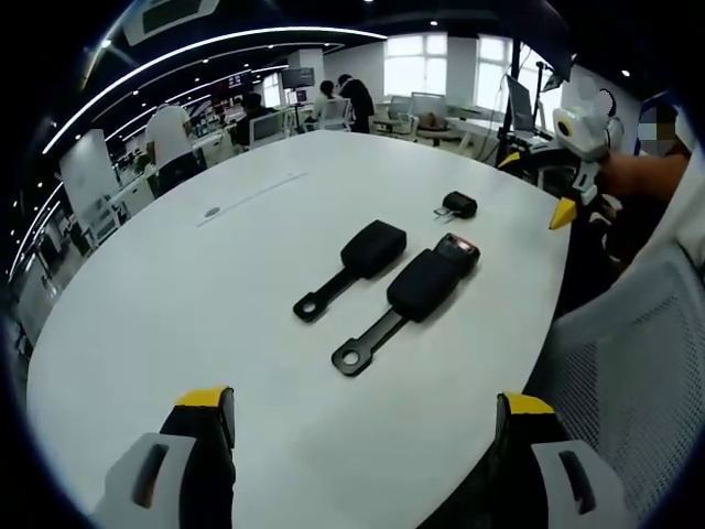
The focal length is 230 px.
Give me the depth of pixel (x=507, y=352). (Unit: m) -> Approximately 0.190 metres
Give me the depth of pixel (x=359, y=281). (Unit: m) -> Approximately 0.257 metres
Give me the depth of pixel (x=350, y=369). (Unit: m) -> Approximately 0.184 metres
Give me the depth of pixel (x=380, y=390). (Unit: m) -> Approximately 0.175 metres
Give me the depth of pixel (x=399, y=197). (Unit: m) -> Approximately 0.389 metres
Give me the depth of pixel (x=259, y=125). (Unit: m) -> Approximately 1.365 metres
